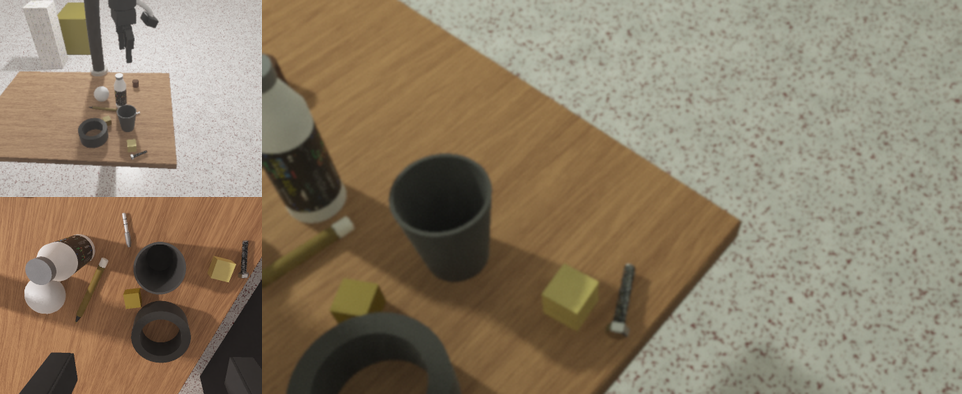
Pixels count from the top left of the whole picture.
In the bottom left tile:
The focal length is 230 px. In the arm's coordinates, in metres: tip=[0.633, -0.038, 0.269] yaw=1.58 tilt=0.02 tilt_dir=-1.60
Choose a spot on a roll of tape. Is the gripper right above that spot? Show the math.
Roll of tape: at (161, 348)
Where the gripper would land: (157, 251)
Offset right in the picture ~ 0.013 m
Offset up in the picture ~ -0.182 m
Picture right, in the arm's axes = (cos(yaw), sin(yaw)) = (cos(1.58), sin(1.58)) = (-0.009, 1.000)
Picture up, in the arm's axes = (-sin(yaw), cos(yaw)) = (-1.000, -0.009)
Move = offset right * picture right + offset up * picture up = 0.013 * (-0.009, 1.000) + (-0.182) * (-1.000, -0.009) = (0.182, 0.015) m
Target = tip + move = (0.633, -0.038) + (0.182, 0.015) = (0.815, -0.023) m
Distance to move = sqrt(0.182**2 + 0.015**2) = 0.183 m
Lined up (within 0.02 m)? 0.183 >= 0.02, so no
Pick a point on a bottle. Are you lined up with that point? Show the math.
Bottle: at (60, 259)
Where the gripper would land: (157, 251)
Offset right in the picture ~ -0.117 m
Offset up in the picture ~ 0.010 m (as if seen from straight overhead; perspective puts the point's pixel below the landing spot)
Picture right, in the arm's axes = (cos(yaw), sin(yaw)) = (cos(1.58), sin(1.58)) = (-0.009, 1.000)
Picture up, in the arm's axes = (-sin(yaw), cos(yaw)) = (-1.000, -0.009)
Move = offset right * picture right + offset up * picture up = -0.117 * (-0.009, 1.000) + 0.010 * (-1.000, -0.009) = (-0.009, -0.117) m
Target = tip + move = (0.633, -0.038) + (-0.009, -0.117) = (0.624, -0.155) m
Distance to move = sqrt((-0.009)**2 + (-0.117)**2) = 0.117 m
Lined up (within 0.02 m)? 0.117 >= 0.02, so no
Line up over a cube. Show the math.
Cube: at (132, 298)
Where the gripper would land: (157, 251)
Offset right in the picture ~ -0.041 m
Offset up in the picture ~ -0.077 m
Picture right, in the arm's axes = (cos(yaw), sin(yaw)) = (cos(1.58), sin(1.58)) = (-0.009, 1.000)
Picture up, in the arm's axes = (-sin(yaw), cos(yaw)) = (-1.000, -0.009)
Move = offset right * picture right + offset up * picture up = -0.041 * (-0.009, 1.000) + (-0.077) * (-1.000, -0.009) = (0.077, -0.040) m
Target = tip + move = (0.633, -0.038) + (0.077, -0.040) = (0.710, -0.078) m
Distance to move = sqrt(0.077**2 + (-0.040)**2) = 0.087 m
Lined up before moving (within 0.02 m)? 0.087 >= 0.02, so no
